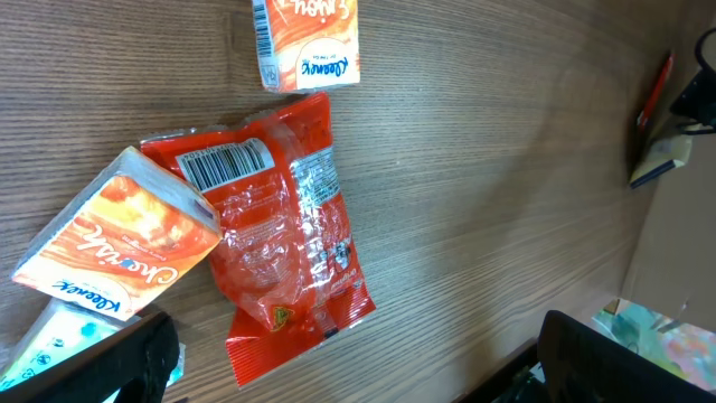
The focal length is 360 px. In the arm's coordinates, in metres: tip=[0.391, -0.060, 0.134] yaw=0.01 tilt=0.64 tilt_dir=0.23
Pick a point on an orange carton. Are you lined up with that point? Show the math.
Orange carton: at (132, 233)
Where the gripper would land if it went straight down: (223, 209)
Offset right in the picture: about -0.041 m
Offset up in the picture: about -0.001 m
Picture right, in the arm's axes = (cos(yaw), sin(yaw)) = (cos(0.01), sin(0.01)) = (1.000, 0.010)
Picture up, in the arm's axes = (-sin(yaw), cos(yaw)) = (-0.010, 1.000)
Move = offset right * picture right + offset up * picture up = -0.041 * (1.000, 0.010) + (-0.001) * (-0.010, 1.000) = (-0.041, -0.001) m
New position = tip + move = (0.391, -0.060) + (-0.041, -0.001) = (0.350, -0.061) m
Length of the move = sqrt((-0.041)^2 + (-0.001)^2) = 0.041 m
Lined up (within 0.02 m)? 0.041 >= 0.02, so no
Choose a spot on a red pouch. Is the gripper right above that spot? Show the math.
Red pouch: at (260, 167)
Where the gripper would land if it went straight down: (223, 209)
Offset right in the picture: about 0.020 m
Offset up in the picture: about 0.019 m
Picture right, in the arm's axes = (cos(yaw), sin(yaw)) = (cos(0.01), sin(0.01)) = (1.000, 0.010)
Picture up, in the arm's axes = (-sin(yaw), cos(yaw)) = (-0.010, 1.000)
Move = offset right * picture right + offset up * picture up = 0.020 * (1.000, 0.010) + 0.019 * (-0.010, 1.000) = (0.020, 0.019) m
New position = tip + move = (0.391, -0.060) + (0.020, 0.019) = (0.411, -0.041) m
Length of the move = sqrt(0.020^2 + 0.019^2) = 0.028 m
Lined up (within 0.02 m)? 0.028 >= 0.02, so no
